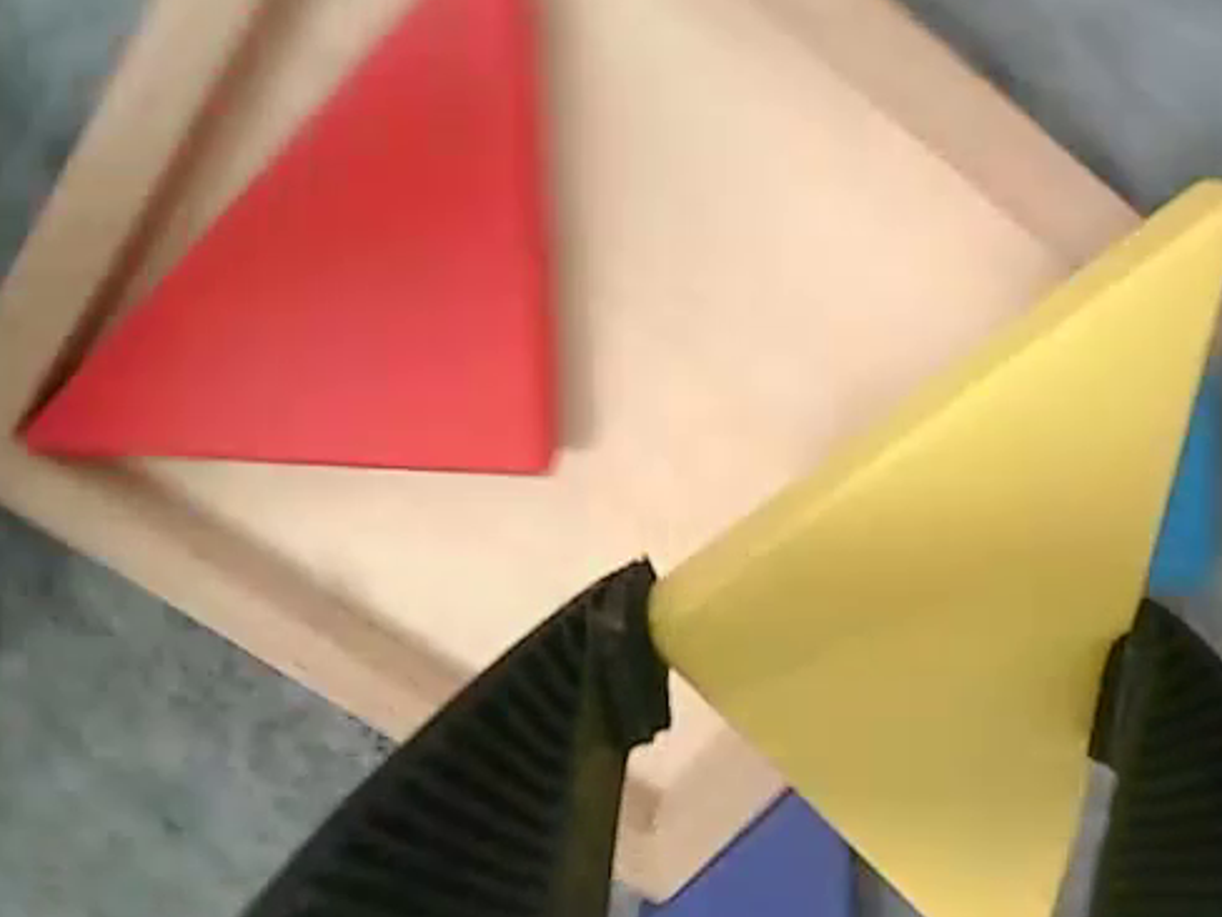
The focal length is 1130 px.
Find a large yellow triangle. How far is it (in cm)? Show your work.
Location: (952, 590)
Edge pixels: (777, 494), (1143, 598)
Span in pixels = √((1143 - 777)² + (598 - 494)²) = 380 px
Real span ≈ 4.0 cm
Depth = focal length × real span / span in pixels = 1130 × 4.0 / 380 = 11.9 cm
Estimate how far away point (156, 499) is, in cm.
15.6
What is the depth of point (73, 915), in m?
0.187
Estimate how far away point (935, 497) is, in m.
0.111
